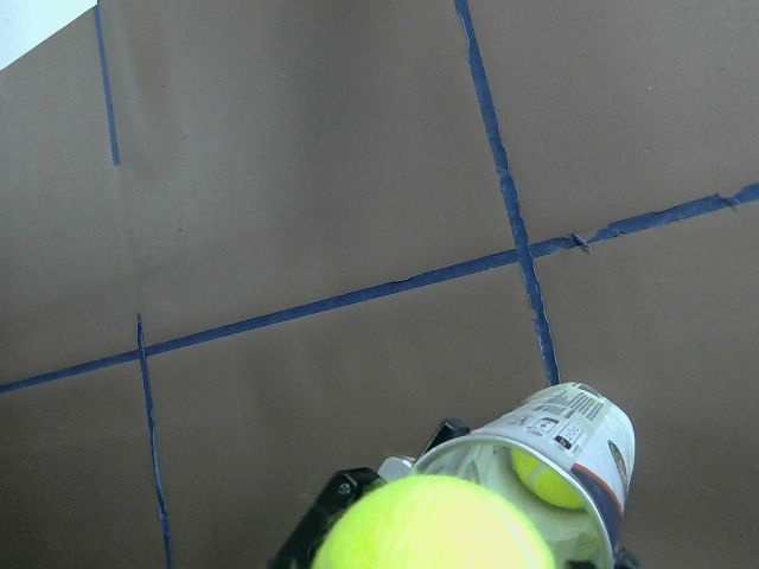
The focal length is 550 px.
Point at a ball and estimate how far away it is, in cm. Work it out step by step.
Position in the image: (422, 520)
Edge pixels: (336, 521), (529, 521)
Size in the image = 529 − 336 = 193 px
True size ≈ 5.3 cm
Depth = focal length × true size ÷ size in the image = 550 × 5.3 ÷ 193 = 15.1 cm
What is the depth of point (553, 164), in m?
0.390
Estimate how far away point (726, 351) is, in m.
0.338
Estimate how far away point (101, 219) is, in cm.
60.2
